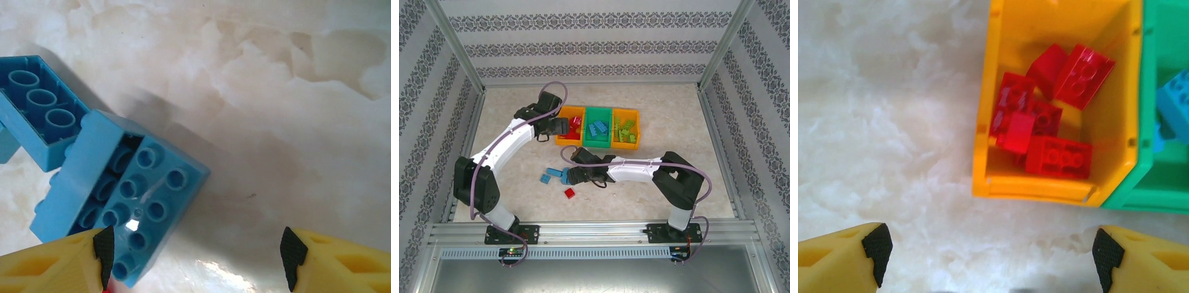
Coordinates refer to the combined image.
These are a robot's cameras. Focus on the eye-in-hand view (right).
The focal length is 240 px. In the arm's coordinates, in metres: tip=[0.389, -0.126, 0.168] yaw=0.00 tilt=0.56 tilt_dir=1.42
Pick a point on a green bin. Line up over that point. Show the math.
Green bin: at (1146, 122)
Spot straight below the gripper: (975, 196)
Offset right in the picture: about 0.124 m
Offset up in the picture: about 0.063 m
Picture right, in the arm's axes = (cos(yaw), sin(yaw)) = (cos(0.00), sin(0.00)) = (1.000, 0.000)
Picture up, in the arm's axes = (-sin(yaw), cos(yaw)) = (0.000, 1.000)
Move = offset right * picture right + offset up * picture up = 0.124 * (1.000, 0.000) + 0.063 * (0.000, 1.000) = (0.124, 0.063) m
Target = tip + move = (0.389, -0.126) + (0.124, 0.063) = (0.513, -0.063) m
Distance to move = sqrt(0.124^2 + 0.063^2) = 0.139 m
Already lined up (within 0.02 m)? 0.139 >= 0.02, so no
